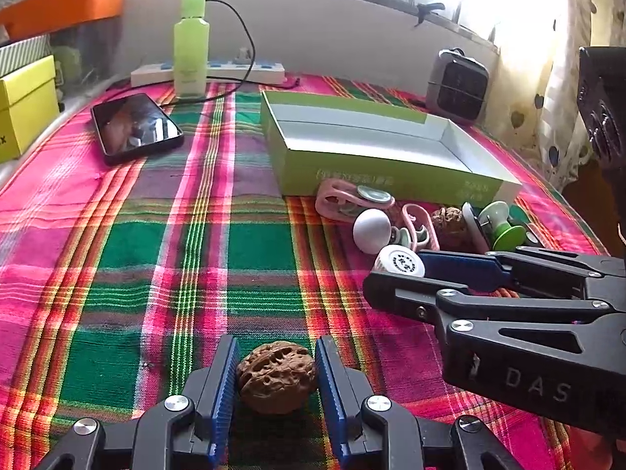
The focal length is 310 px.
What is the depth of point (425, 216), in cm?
18.4
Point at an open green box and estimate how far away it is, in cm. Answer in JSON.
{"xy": [380, 162], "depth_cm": 19.3}
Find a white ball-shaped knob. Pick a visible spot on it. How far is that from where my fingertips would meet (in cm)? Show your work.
Where the fingertips would meet: pixel (275, 346), depth ≈ 13.1 cm
White ball-shaped knob: pixel (372, 230), depth ≈ 16.5 cm
Ahead = object depth − fingertip depth = 16.5 − 13.1 = 3.4 cm
Right of the fingertips ≈ 5.4 cm
Down from the fingertips ≈ -5.5 cm
Total distance = √(ahead² + right² + down²) = √(3.4² + 5.4² + (-5.5)²) = 8.4 cm
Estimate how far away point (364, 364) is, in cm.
12.8
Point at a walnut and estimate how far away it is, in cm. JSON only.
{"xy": [276, 377], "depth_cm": 10.1}
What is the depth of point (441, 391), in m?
0.120
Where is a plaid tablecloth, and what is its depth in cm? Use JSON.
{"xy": [86, 277], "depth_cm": 14.5}
